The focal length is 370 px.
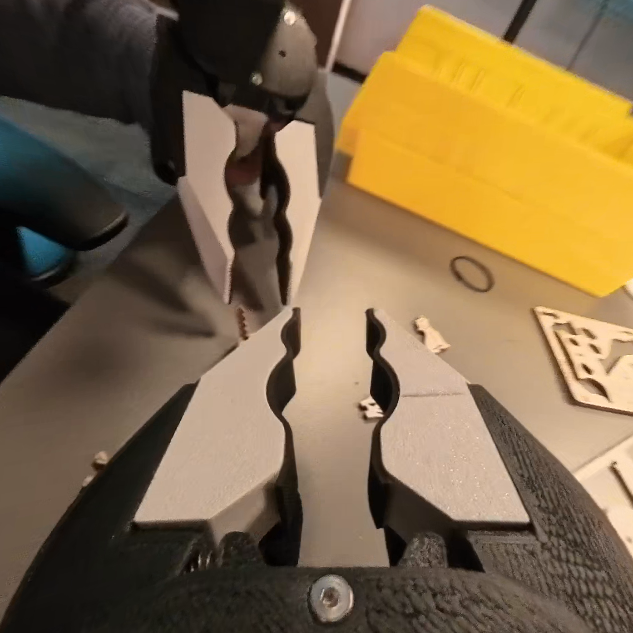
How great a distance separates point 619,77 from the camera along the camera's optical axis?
214.4 centimetres

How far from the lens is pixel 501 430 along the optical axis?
0.078m

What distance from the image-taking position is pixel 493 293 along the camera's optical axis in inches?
11.70

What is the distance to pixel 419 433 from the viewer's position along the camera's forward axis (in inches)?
3.07

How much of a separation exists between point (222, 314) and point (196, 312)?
0.55 inches

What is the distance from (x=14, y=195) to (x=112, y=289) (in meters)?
0.217

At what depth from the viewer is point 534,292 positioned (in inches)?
12.32

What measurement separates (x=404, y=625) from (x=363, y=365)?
0.175 m

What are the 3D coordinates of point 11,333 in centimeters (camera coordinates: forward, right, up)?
(29.4, -23.4, -1.5)

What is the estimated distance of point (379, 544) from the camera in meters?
0.155

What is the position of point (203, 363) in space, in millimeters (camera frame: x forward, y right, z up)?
(192, -58, -26)

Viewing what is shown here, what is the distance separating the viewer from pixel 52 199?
348 millimetres

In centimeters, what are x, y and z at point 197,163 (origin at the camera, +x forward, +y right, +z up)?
(18.8, -5.7, 7.3)

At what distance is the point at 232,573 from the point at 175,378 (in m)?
0.144

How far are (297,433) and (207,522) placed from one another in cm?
12.1

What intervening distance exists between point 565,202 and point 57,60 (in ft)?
1.241

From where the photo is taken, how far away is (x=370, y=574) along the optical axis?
5.0 cm

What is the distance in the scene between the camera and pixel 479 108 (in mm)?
259

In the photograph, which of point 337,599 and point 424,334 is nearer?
point 337,599
